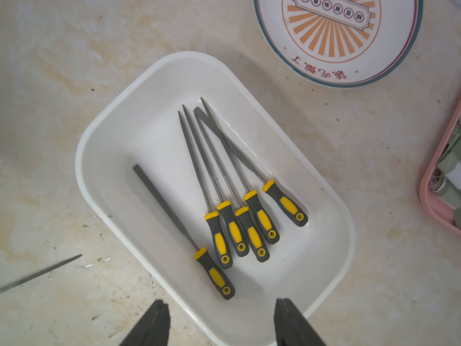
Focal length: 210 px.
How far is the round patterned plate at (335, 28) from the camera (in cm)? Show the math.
Real size: about 18.1 cm
Edge pixels: (262, 33), (417, 33)
Size in the image = 417 - 262 = 155 px
Distance from the camera = focal length * real size / size in the image = 210 * 18.1 / 155 = 24.5 cm
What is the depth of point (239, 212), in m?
0.240
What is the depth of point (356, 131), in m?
0.263
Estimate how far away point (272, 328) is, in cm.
19.9
